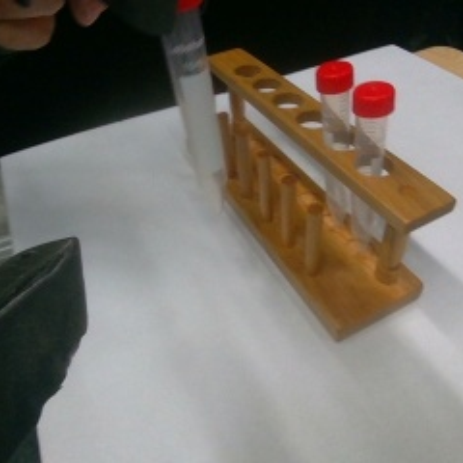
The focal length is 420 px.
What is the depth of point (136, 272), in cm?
30.7
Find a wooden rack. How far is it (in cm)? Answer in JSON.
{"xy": [355, 284], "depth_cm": 26.8}
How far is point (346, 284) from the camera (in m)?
0.269
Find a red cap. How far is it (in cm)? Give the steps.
Pixel: (375, 93)
Edge pixels: (354, 99), (394, 99)
Span in pixels = 394 - 354 = 40 px
Physical span ≈ 1.9 cm
Distance from the camera = focal length * physical span / span in pixels = 420 * 1.9 / 40 = 19.9 cm
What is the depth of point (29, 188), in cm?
38.6
